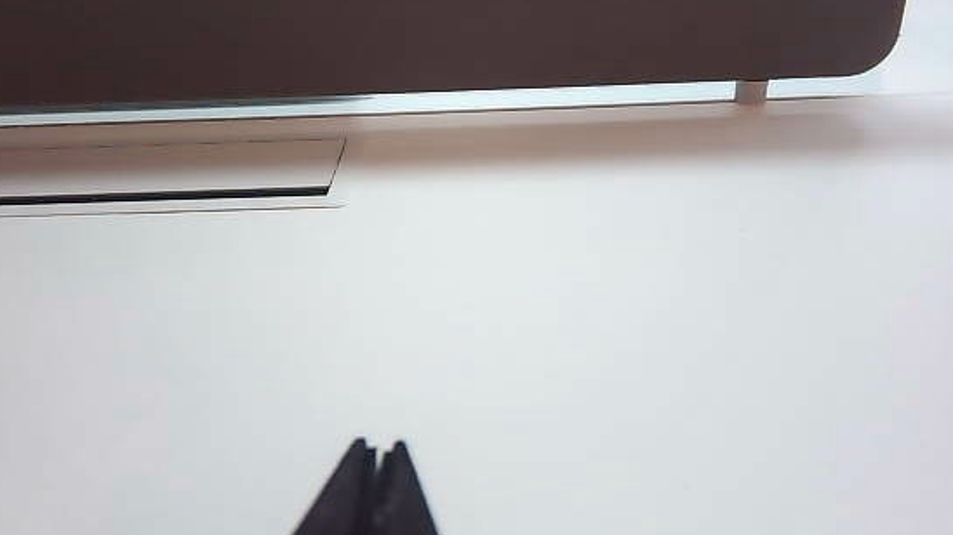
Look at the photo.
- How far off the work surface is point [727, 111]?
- Roughly 0.000 metres
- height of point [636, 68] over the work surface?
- Roughly 0.039 metres
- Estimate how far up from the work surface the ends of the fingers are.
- Roughly 0.168 metres
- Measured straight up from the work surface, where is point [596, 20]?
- Roughly 0.080 metres
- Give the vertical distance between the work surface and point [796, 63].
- Roughly 0.038 metres
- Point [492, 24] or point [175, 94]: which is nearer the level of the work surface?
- Point [175, 94]
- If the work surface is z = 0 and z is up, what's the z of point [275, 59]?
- Roughly 0.055 metres
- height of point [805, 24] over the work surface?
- Roughly 0.070 metres
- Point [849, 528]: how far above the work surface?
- Roughly 0.000 metres
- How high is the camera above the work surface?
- Roughly 0.243 metres
